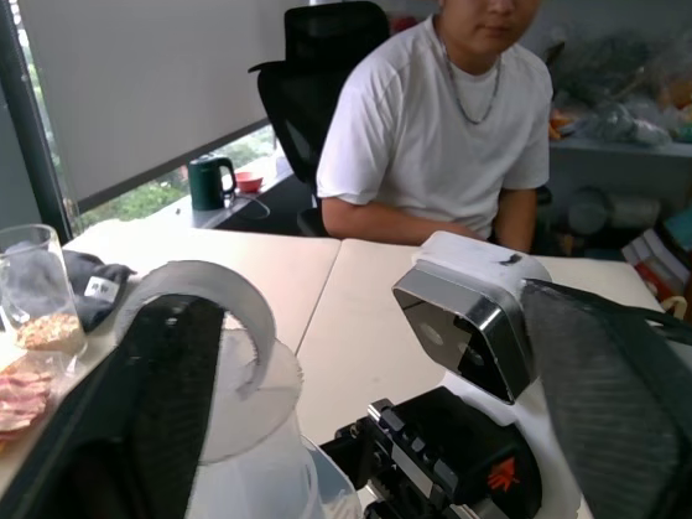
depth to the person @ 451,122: 89.8 cm
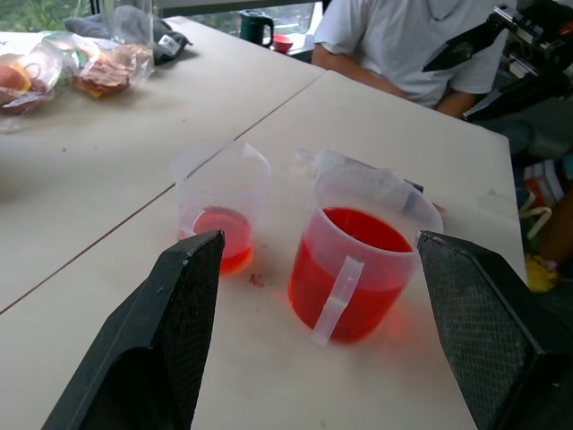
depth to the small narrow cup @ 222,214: 27.4 cm
